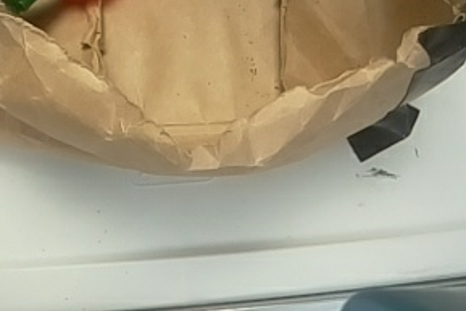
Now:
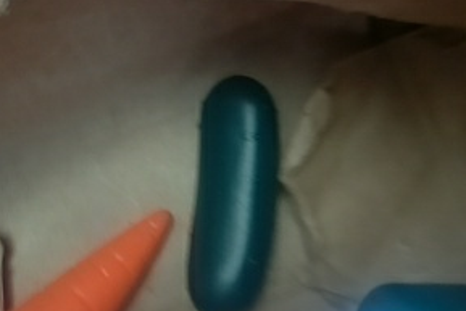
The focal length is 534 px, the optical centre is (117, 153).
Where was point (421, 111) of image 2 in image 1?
out of view
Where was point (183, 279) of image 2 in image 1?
out of view
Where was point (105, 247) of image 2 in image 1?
out of view
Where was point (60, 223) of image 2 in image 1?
out of view
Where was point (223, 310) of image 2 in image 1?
out of view
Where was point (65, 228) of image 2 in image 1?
out of view
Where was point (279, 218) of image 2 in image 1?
out of view
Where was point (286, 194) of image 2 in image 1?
out of view
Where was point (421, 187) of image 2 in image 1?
out of view
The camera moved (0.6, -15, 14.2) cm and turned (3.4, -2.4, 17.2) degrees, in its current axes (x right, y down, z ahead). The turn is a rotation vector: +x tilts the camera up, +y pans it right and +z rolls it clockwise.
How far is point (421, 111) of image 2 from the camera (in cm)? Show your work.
Match in image 1: out of view, so can't triangulate
Depth ≈ 16.4 cm
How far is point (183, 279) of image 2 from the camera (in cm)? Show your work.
Match in image 1: out of view, so can't triangulate
Depth ≈ 17.1 cm
